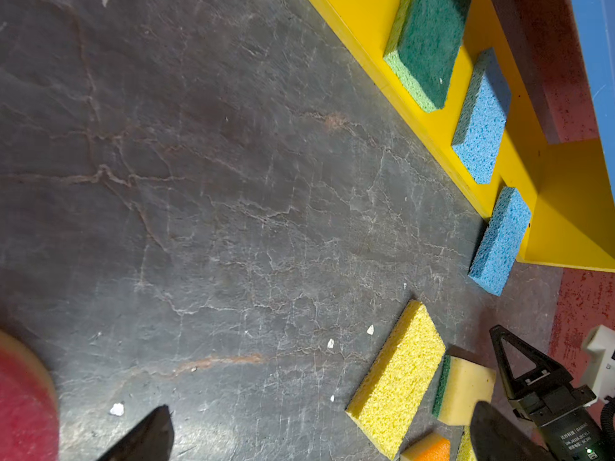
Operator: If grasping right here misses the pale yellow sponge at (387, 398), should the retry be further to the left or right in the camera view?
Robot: right
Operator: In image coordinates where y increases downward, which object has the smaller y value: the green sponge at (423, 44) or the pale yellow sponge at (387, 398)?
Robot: the green sponge
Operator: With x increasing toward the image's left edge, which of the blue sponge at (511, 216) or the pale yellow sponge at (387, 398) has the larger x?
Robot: the pale yellow sponge
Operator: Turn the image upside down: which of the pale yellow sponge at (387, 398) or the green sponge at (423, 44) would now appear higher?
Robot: the pale yellow sponge
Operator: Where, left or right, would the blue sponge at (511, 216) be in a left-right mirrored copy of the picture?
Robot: left
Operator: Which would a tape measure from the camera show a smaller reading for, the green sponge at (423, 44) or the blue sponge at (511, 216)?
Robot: the green sponge
